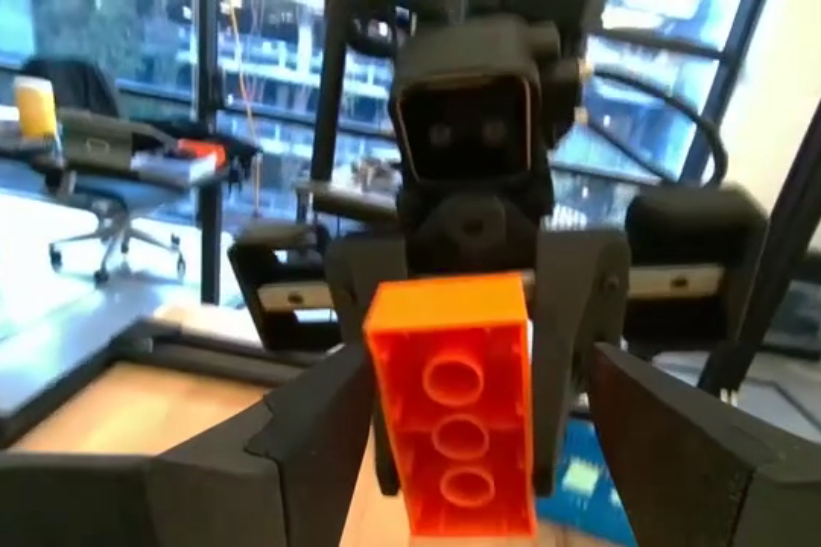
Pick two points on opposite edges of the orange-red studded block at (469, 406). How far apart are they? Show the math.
Actual span ~ 3.4 cm
Endpoints: (383, 411), (529, 404)
Apparent span = sqrt((529 - 383)**2 + (411 - 404)**2) = 146 px
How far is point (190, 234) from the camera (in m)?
3.184
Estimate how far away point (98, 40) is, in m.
3.129
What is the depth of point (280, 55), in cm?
313.8
